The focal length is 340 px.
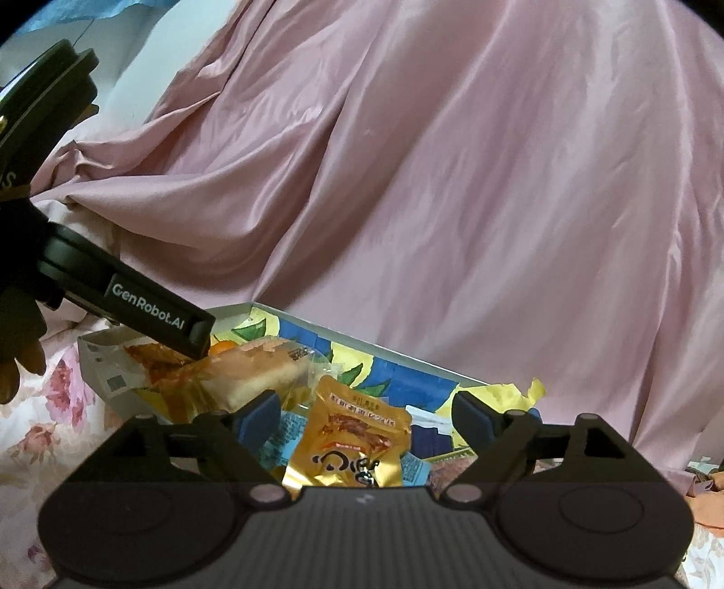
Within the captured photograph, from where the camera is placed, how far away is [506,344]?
41.1 centimetres

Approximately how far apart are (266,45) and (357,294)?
0.420 m

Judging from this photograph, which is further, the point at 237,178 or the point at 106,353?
the point at 237,178

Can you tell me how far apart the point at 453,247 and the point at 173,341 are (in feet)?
1.230

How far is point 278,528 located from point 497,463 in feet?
0.161

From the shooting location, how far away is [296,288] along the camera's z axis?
47.6 cm

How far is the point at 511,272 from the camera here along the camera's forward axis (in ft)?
1.255

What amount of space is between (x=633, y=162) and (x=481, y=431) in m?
0.436

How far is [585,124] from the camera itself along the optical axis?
305 mm

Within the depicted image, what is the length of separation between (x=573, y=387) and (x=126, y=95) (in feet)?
4.875

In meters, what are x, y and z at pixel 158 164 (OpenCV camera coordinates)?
(-0.340, -0.246, 0.429)

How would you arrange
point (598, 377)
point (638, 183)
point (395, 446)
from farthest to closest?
1. point (598, 377)
2. point (638, 183)
3. point (395, 446)

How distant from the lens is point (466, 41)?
1.264 feet

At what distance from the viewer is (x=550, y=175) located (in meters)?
0.342

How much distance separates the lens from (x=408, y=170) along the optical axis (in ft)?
1.521

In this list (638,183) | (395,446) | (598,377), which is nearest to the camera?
(395,446)

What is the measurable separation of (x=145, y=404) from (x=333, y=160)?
32.7 centimetres

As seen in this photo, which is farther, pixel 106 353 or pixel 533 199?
pixel 533 199

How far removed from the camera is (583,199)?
331mm

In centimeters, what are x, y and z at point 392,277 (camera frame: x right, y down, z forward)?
(3.5, -5.3, 46.0)

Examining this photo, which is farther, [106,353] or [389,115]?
[389,115]

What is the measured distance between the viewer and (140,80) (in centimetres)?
73.5

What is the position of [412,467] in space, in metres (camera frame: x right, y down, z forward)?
(0.024, 0.079, 0.161)
